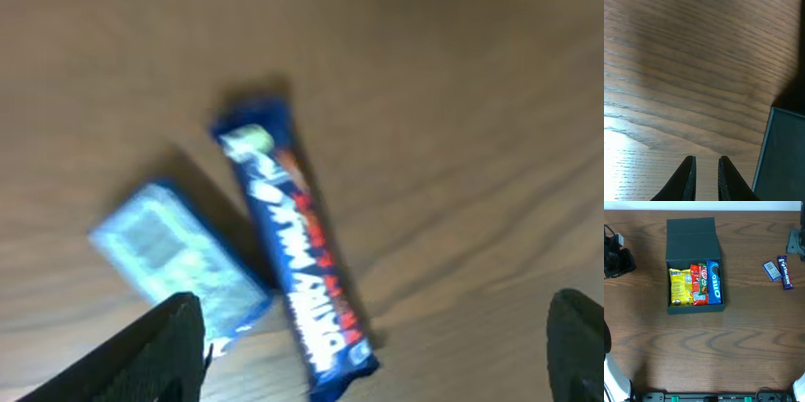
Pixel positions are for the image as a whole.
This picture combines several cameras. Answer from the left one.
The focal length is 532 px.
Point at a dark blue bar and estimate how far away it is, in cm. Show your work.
Position in the image: (293, 247)
Edge pixels: (244, 101), (348, 387)
Size in pixels = sqrt((348 - 244)^2 + (387 - 101)^2) = 304 px
True size: about 15.2 cm
Distance from the camera = focal length * true size / size in pixels = 532 * 15.2 / 304 = 26.6 cm
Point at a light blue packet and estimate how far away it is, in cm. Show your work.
Position in the image: (170, 254)
Edge pixels: (123, 204), (243, 332)
Size in pixels = sqrt((243 - 123)^2 + (332 - 204)^2) = 175 px
True size: about 8.1 cm
Distance from the camera = focal length * true size / size in pixels = 532 * 8.1 / 175 = 24.6 cm
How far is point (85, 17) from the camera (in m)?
0.261
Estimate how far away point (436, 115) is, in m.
0.289
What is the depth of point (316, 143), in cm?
27.6
